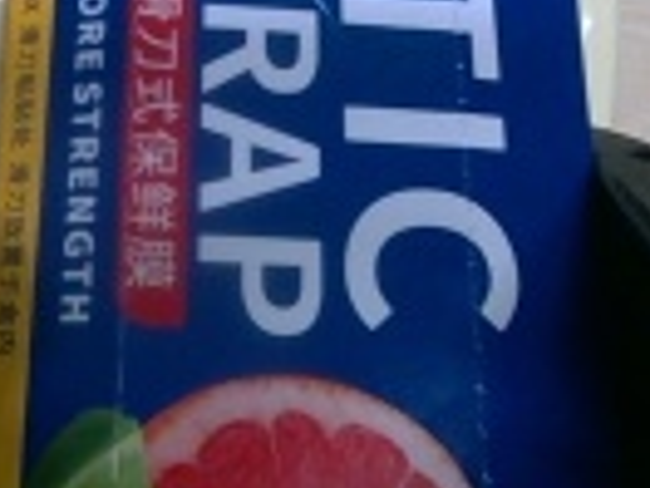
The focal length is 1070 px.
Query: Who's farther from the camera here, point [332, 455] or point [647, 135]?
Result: Point [647, 135].
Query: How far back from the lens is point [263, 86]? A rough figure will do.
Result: Maybe 9 cm.
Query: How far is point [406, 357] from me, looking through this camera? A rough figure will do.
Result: I'd estimate 9 cm.
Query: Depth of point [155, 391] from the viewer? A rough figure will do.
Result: About 8 cm from the camera.
